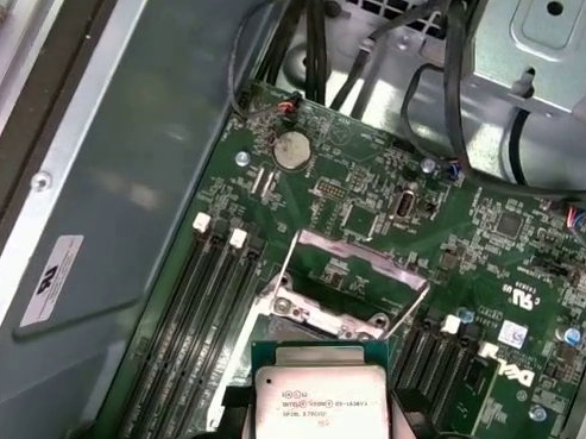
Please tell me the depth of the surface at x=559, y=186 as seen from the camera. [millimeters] About 266 millimetres.
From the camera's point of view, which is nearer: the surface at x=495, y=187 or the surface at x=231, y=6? The surface at x=231, y=6.
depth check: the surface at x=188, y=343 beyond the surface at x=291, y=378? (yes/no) Yes.
